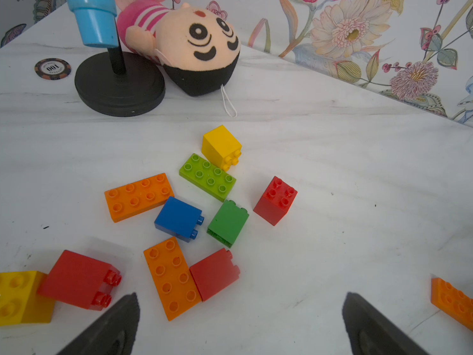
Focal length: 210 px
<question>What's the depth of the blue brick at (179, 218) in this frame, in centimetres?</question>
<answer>Around 22 centimetres</answer>
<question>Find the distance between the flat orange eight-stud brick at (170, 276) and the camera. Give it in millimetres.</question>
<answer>Around 198 millimetres</answer>
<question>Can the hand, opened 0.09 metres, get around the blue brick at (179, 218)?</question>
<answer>Yes</answer>
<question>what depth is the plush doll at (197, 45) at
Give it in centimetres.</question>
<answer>Around 26 centimetres</answer>
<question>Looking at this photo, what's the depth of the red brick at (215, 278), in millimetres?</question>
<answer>Around 201 millimetres</answer>
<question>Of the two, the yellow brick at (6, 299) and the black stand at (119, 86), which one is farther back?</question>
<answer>The black stand</answer>
